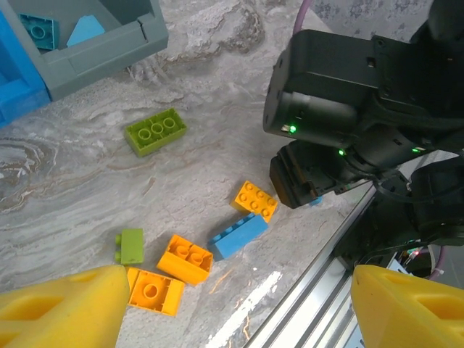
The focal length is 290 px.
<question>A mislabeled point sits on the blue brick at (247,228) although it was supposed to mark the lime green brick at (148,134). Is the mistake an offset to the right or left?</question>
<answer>right</answer>
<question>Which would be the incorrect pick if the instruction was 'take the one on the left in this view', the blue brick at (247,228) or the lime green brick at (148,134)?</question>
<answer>the blue brick</answer>
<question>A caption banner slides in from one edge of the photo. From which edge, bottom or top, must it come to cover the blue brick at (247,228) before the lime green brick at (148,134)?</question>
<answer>bottom</answer>
